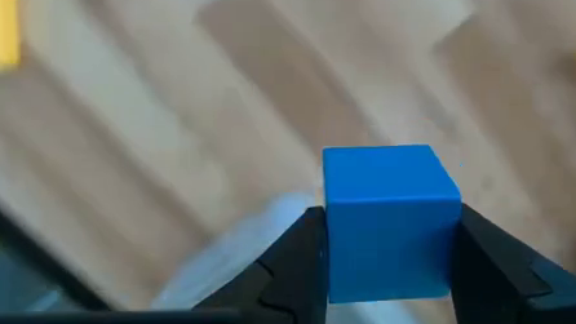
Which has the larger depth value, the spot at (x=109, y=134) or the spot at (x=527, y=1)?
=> spot at (x=109, y=134)
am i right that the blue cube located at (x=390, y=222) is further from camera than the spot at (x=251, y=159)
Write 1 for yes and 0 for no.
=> 0
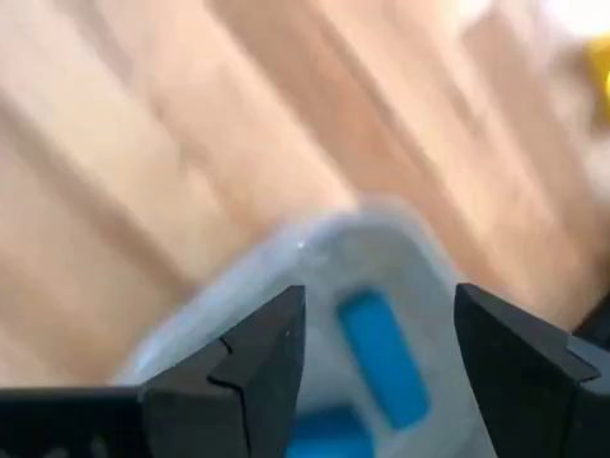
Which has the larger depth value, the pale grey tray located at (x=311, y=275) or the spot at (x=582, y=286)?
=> spot at (x=582, y=286)
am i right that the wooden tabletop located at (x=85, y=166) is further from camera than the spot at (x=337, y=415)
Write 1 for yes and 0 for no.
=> 0
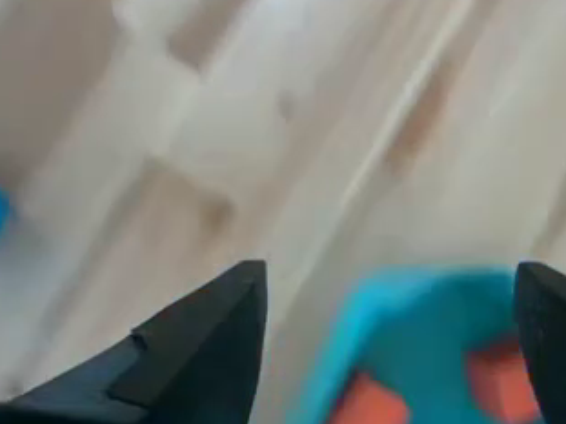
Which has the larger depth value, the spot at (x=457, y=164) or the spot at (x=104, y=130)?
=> spot at (x=457, y=164)
